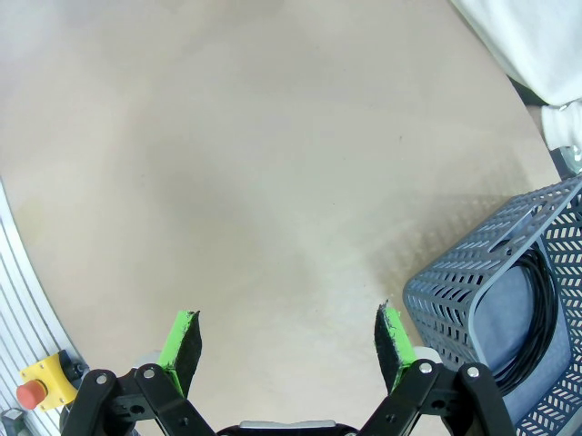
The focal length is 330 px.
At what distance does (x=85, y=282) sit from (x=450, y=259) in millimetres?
345

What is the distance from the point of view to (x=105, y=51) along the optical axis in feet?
0.929

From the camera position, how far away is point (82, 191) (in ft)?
0.905

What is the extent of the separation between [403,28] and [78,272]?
43.9cm

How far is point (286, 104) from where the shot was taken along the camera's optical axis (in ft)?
0.984

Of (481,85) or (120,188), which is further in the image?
(481,85)

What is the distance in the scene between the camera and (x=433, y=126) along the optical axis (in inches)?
12.40

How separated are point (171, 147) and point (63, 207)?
12.9 cm

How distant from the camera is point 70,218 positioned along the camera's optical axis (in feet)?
0.896

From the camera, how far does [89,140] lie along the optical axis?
0.278 meters

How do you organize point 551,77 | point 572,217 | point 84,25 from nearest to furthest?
point 572,217 < point 84,25 < point 551,77

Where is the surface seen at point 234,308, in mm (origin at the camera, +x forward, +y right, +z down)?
(286, -51, 74)

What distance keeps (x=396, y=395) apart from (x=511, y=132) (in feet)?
1.254

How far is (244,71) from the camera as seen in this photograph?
0.976 ft

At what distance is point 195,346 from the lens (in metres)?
0.118

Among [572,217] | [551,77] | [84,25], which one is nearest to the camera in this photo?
[572,217]

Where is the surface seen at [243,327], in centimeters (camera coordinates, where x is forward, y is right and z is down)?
(28.6, -4.3, 9.2)

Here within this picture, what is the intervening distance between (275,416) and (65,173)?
1.050ft

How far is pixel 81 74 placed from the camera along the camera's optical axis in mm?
279

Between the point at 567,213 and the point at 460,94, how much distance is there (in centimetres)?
18.2

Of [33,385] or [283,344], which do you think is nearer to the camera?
[283,344]

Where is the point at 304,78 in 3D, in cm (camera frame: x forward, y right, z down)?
(30.3, 1.3, -14.6)

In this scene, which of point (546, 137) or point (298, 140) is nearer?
point (298, 140)
